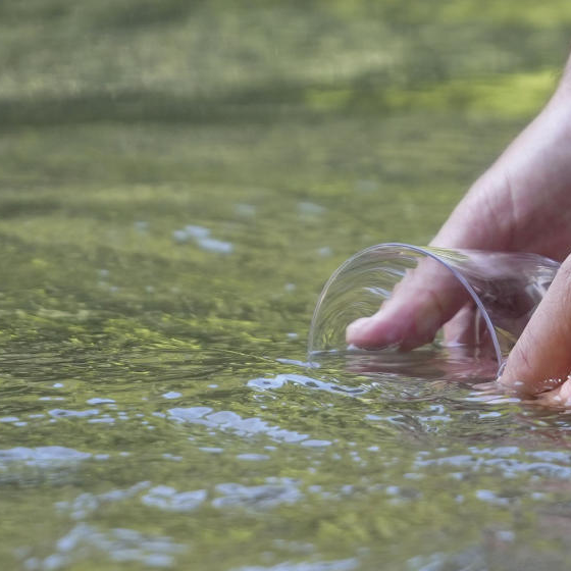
depth of the transparent plastic container
A) 0.215 m
B) 0.856 m
C) 0.429 m
B

